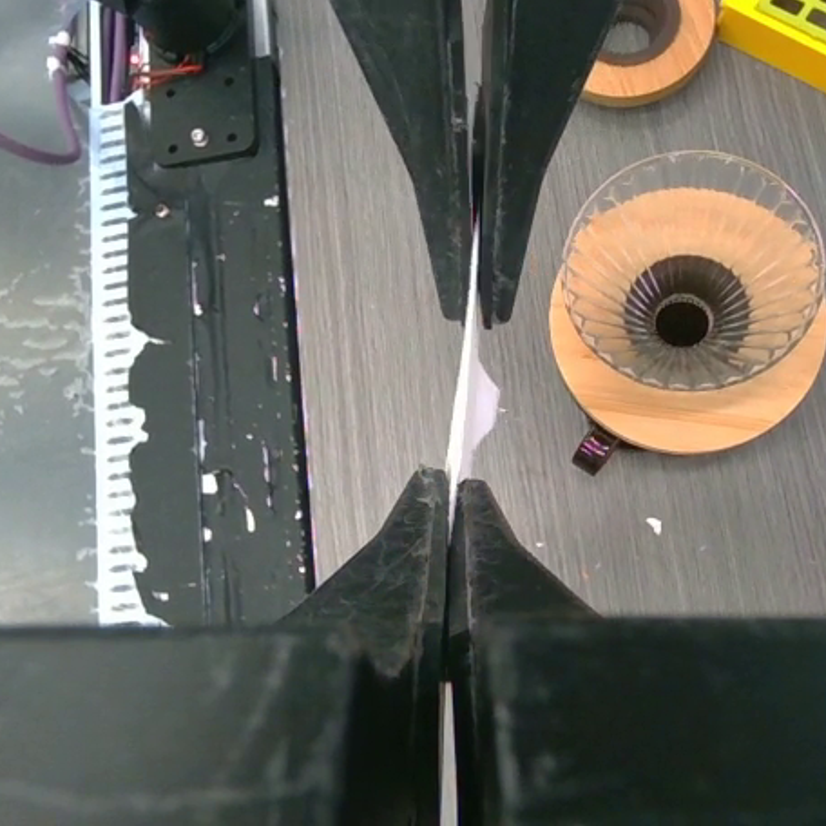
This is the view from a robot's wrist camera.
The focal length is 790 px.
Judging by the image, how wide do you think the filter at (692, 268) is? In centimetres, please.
Roughly 10.6 centimetres
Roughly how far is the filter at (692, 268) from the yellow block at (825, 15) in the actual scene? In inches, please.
Roughly 7.8 inches
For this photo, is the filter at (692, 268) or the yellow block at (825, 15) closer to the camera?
The filter
